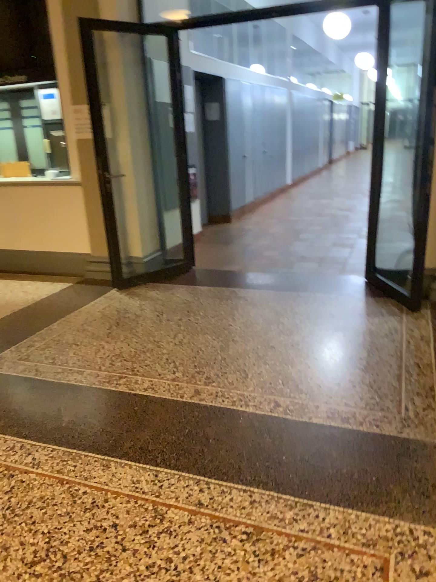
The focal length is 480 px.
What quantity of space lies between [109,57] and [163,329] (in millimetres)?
2548

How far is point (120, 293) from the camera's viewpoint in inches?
174

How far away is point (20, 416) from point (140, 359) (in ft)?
2.71

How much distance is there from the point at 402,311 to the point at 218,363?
5.25 ft

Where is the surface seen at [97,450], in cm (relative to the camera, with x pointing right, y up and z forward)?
(-55, -76, 222)

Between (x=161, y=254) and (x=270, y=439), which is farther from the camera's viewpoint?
(x=161, y=254)

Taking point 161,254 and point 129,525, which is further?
point 161,254

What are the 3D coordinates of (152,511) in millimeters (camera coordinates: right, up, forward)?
(-249, -870, 1856)

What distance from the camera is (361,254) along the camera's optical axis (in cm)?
473

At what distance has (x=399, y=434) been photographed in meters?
2.24

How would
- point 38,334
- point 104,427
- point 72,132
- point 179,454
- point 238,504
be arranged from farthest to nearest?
point 72,132
point 38,334
point 104,427
point 179,454
point 238,504

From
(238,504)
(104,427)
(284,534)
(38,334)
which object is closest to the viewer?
(284,534)

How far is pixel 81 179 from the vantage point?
4812 mm

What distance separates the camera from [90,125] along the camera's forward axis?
4691mm

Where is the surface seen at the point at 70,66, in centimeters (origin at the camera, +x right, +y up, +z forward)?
(-137, 204, 451)

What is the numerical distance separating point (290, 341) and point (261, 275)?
1.34 m

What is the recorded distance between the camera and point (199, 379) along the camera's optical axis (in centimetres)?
285

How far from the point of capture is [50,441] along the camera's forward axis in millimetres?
2316

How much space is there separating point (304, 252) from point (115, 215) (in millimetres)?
1915

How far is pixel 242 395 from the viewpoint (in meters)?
2.67

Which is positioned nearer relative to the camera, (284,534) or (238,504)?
(284,534)

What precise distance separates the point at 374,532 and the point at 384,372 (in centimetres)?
123

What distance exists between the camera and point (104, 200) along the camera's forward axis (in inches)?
182
